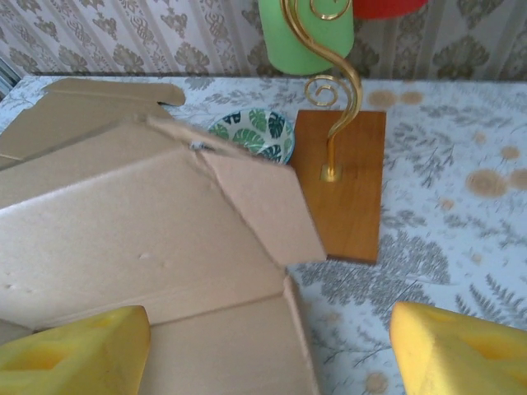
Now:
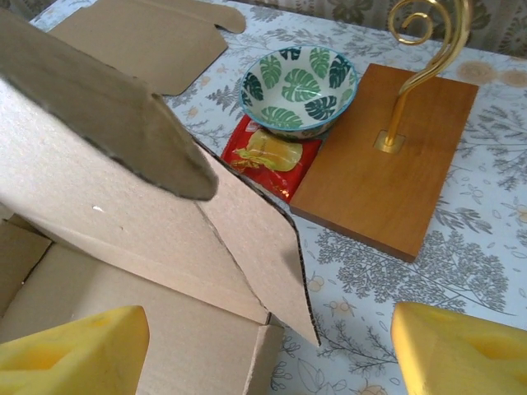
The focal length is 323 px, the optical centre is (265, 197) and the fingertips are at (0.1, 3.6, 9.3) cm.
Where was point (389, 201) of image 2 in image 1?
[344, 220]
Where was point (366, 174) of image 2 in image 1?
[320, 203]
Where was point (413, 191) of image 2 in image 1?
[360, 207]
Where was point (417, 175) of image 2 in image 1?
[360, 194]
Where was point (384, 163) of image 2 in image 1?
[332, 191]
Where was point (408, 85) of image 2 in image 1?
[333, 131]
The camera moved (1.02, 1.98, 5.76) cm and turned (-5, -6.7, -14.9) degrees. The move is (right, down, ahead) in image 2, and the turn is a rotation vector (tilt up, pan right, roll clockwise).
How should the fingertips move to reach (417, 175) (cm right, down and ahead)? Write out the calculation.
Match in image 1: (360, 194)
Lens distortion: small
With the camera's turn undone = (360, 194) rotated by (5, 6.7, 14.9) degrees = (404, 196)
Disparity in y = 196 - 175 = 21 px
Pixels from centre = 196 - 197 = -1 px
Depth = (focal length × move down - pixels from centre × move ahead) / disparity = (323 × 1.98 - (-1) × 5.76) / 21 = (639.54 - (-5.76)) / 21 = 645.3 / 21 = 30.7 cm
Right of the camera = (x - centre x) × depth / focal length = (417 - 265) × 30.7 / 323 = 14.4 cm
Down from the camera = (y - centre y) × depth / focal length = (175 - 197) × 30.7 / 323 = -2.1 cm
Offset = (right, down, depth) - fingertips = (14.4, -2.1, 30.7) - (0.1, 3.6, 9.3) = (14.3, -5.7, 21.4) cm
Between the fingers? no
